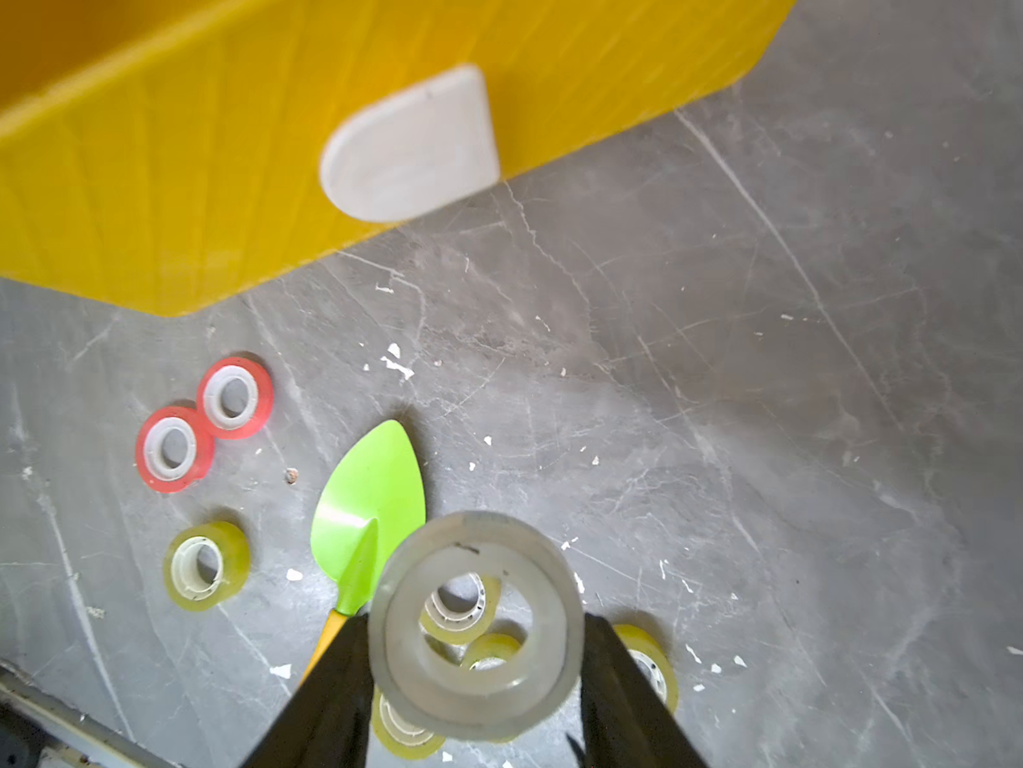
[INFO] the smaller stored roll at (168, 476) physical width: 2 inches
[INFO] d(the smaller stored roll at (168, 476), the yellow roll at (194, 592)): 3 inches
